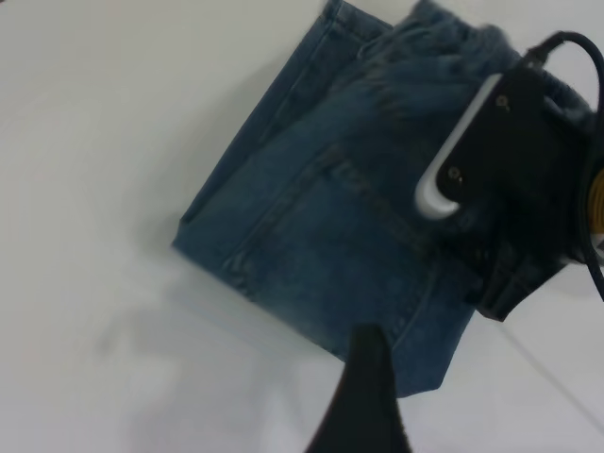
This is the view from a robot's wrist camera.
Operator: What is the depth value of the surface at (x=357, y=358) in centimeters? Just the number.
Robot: 11
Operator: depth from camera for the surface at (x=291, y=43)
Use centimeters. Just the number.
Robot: 44
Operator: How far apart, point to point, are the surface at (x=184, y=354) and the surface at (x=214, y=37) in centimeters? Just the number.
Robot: 23
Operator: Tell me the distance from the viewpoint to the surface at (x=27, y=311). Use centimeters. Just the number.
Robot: 37
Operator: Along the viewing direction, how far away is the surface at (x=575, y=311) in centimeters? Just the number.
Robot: 44
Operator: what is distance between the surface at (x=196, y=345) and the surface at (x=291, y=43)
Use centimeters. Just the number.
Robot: 23
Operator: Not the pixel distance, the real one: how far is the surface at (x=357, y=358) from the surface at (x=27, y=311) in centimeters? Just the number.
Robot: 33
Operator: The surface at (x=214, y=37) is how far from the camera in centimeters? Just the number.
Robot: 43
